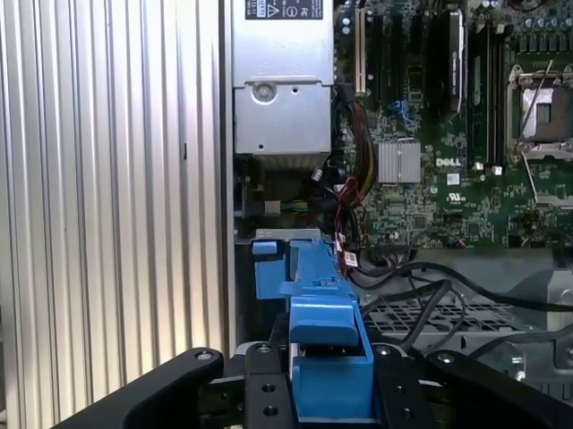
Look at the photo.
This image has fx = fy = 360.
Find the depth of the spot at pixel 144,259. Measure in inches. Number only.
15.8

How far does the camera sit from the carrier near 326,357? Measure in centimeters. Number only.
10.6

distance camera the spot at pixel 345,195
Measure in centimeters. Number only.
31.7

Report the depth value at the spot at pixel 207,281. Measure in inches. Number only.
15.9

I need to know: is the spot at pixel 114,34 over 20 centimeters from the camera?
Yes

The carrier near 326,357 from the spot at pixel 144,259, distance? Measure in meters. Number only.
0.341

